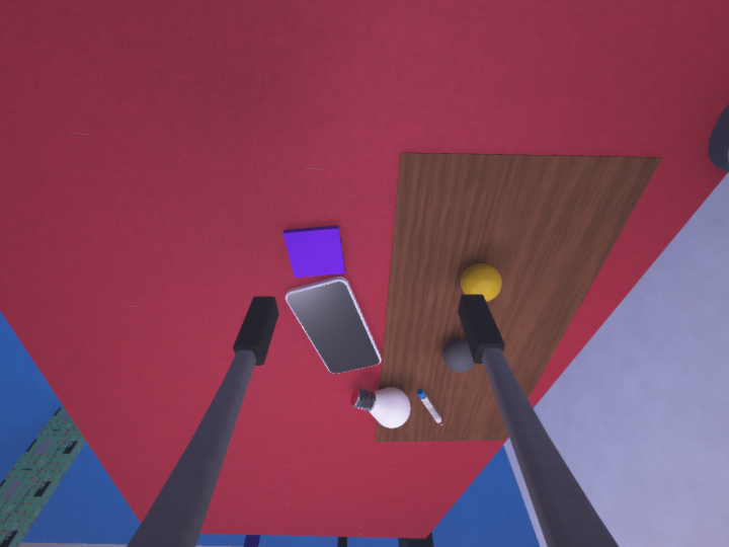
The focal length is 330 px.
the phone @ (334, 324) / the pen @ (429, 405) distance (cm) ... 21.5
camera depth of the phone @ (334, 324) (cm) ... 39.0
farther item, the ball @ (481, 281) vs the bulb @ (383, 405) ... bulb
